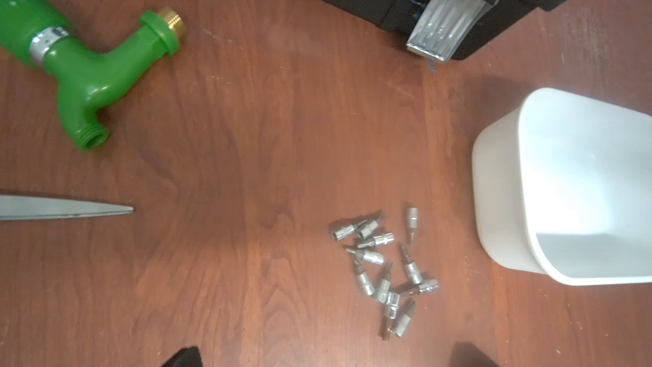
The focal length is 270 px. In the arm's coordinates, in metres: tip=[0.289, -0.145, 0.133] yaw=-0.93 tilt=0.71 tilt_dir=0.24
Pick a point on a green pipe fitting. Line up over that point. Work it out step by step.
Green pipe fitting: at (20, 19)
Going straight down, the gripper lands at: (279, 299)
Error right in the image ≈ -0.157 m
Error up in the image ≈ 0.158 m
Image right, in the arm's axes = (cos(yaw), sin(yaw)) = (cos(-0.93), sin(-0.93)) = (0.598, -0.802)
Image up, in the arm's axes = (-sin(yaw), cos(yaw)) = (0.802, 0.598)
Move = error right * image right + error up * image up = -0.157 * (0.598, -0.802) + 0.158 * (0.802, 0.598) = (0.033, 0.220) m
Target = tip + move = (0.289, -0.145) + (0.033, 0.220) = (0.322, 0.075) m
Distance to move = sqrt(0.033^2 + 0.220^2) = 0.222 m
Already lined up (within 0.02 m)? 0.222 >= 0.02, so no
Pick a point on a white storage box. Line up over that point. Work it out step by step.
White storage box: at (580, 192)
Going straight down, the gripper lands at: (279, 299)
Error right in the image ≈ 0.372 m
Error up in the image ≈ 0.103 m
Image right, in the arm's axes = (cos(yaw), sin(yaw)) = (cos(-0.93), sin(-0.93)) = (0.598, -0.802)
Image up, in the arm's axes = (-sin(yaw), cos(yaw)) = (0.802, 0.598)
Move = error right * image right + error up * image up = 0.372 * (0.598, -0.802) + 0.103 * (0.802, 0.598) = (0.305, -0.237) m
Target = tip + move = (0.289, -0.145) + (0.305, -0.237) = (0.594, -0.382) m
Distance to move = sqrt(0.305^2 + (-0.237)^2) = 0.386 m
Already lined up (within 0.02 m)? 0.386 >= 0.02, so no
